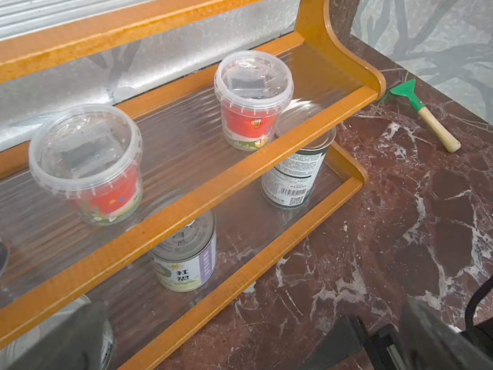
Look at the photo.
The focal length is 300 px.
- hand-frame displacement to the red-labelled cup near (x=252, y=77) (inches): right 0; up 1; forward 8
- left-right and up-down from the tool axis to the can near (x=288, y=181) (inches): right 2; down 5
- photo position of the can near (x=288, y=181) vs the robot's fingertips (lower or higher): higher
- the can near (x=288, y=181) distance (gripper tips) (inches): 11
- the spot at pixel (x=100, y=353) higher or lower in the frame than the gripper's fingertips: lower
